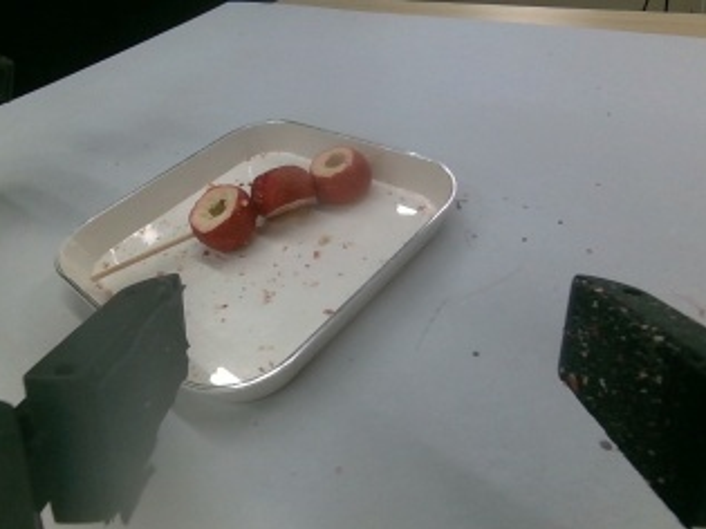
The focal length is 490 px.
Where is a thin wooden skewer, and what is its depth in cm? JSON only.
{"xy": [182, 238], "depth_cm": 22.9}
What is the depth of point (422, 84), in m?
0.335
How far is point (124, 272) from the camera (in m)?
0.235
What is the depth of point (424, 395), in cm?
16.0
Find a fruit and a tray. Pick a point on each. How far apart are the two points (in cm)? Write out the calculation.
Fruit: pixel (223, 218), depth ≈ 21.5 cm
Tray: pixel (274, 294), depth ≈ 20.3 cm
Gap across the image ≈ 4.1 cm
Depth gap = 21.5 − 20.3 = 1.2 cm
Total distance = √(gap across the image² + depth gap²) = √(4.1² + 1.2²) = 4.3 cm
